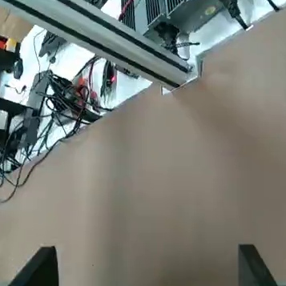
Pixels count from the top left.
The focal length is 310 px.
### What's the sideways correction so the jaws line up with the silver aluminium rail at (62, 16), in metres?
left: 0.107 m

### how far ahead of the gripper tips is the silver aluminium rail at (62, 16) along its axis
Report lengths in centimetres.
20.2 cm

